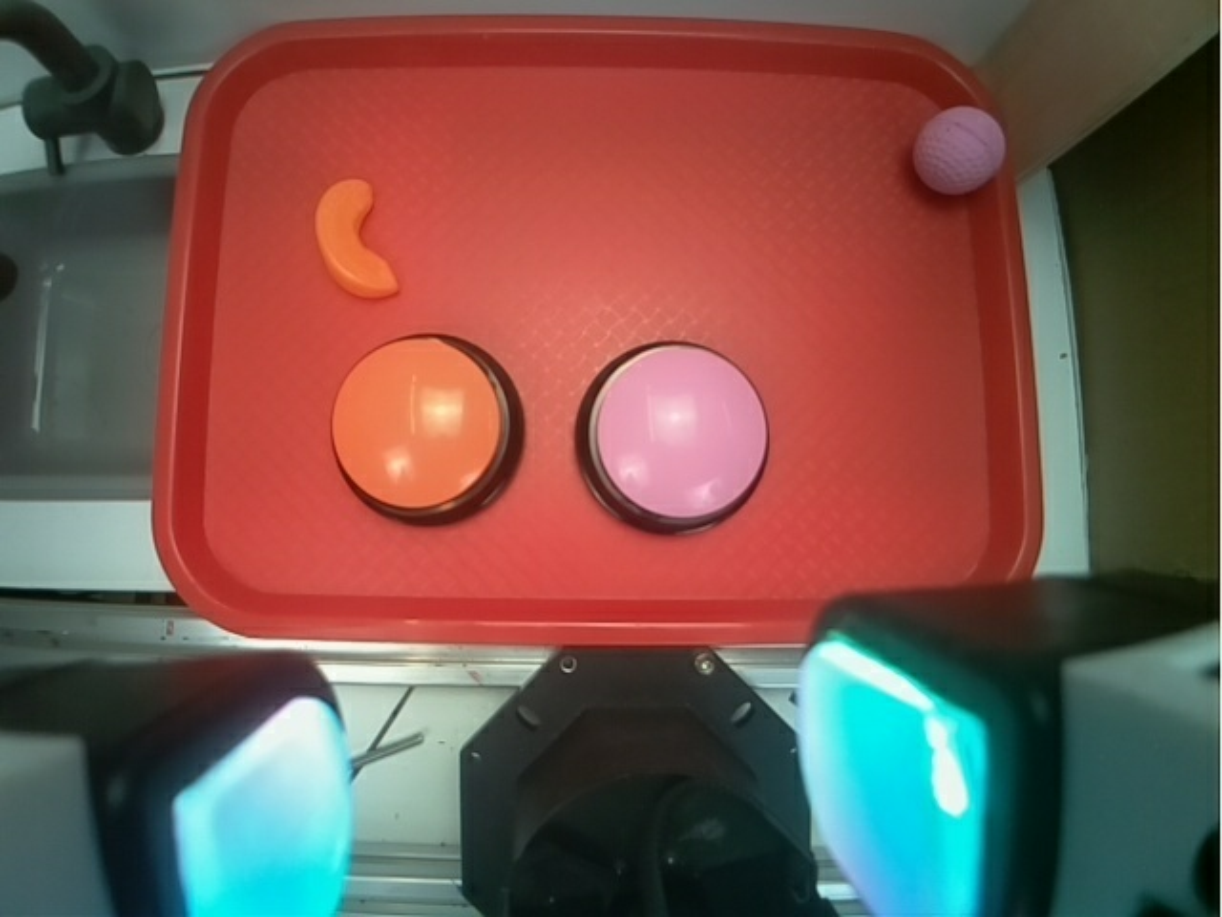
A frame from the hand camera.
In reality, the orange button @ column 422, row 426 is 8.0 cm wide.
The orange button @ column 422, row 426 lies at roughly 26.6 cm from the camera.
The camera sees the crescent @ column 354, row 241 at a depth of 29.1 cm.
